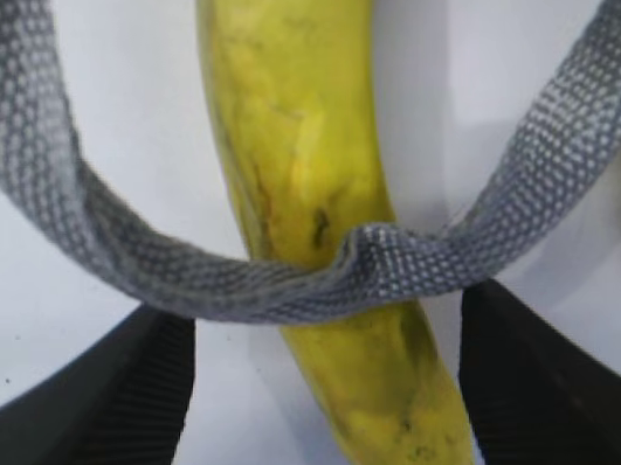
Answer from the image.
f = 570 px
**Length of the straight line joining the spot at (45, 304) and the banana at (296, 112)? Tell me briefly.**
Close to 0.098 meters.

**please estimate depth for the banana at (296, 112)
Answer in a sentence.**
That's 0.100 meters.

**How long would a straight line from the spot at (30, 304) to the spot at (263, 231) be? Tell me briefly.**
Estimated: 0.085 meters.

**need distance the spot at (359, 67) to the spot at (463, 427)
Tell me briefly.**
Roughly 0.086 meters in a straight line.

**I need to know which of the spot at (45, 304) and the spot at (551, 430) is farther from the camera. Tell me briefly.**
Farther: the spot at (45, 304)

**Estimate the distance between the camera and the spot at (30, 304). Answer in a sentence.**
The depth is 0.158 meters.

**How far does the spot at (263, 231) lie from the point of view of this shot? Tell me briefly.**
0.107 meters.

